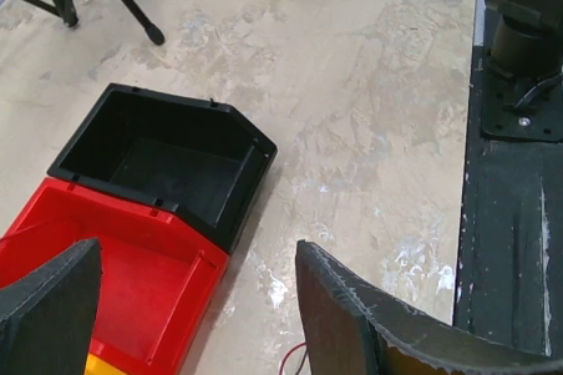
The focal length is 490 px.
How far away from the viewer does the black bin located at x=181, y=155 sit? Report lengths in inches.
20.8 in
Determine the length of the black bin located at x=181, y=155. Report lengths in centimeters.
18.2 cm
